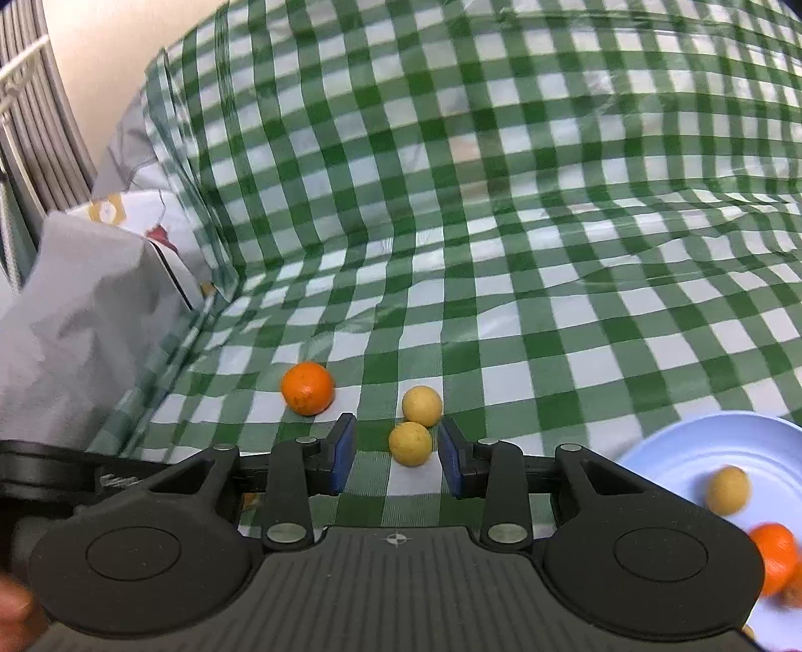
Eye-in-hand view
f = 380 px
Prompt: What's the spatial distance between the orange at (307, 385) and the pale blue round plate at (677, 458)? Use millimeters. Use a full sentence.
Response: A string stretched from the orange at (307, 385) to the pale blue round plate at (677, 458) would measure 243 mm.

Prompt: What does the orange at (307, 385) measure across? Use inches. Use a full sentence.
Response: The real-world width of the orange at (307, 385) is close to 1.5 in.

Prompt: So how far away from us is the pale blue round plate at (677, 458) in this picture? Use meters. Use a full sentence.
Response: Along the camera's viewing axis, the pale blue round plate at (677, 458) is 0.150 m out.

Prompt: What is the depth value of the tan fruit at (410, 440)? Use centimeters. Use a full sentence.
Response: Seen from the camera, the tan fruit at (410, 440) lies at a depth of 21.8 cm.

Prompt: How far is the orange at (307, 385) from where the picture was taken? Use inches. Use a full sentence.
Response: The distance between the lens and the orange at (307, 385) is 10.3 in.

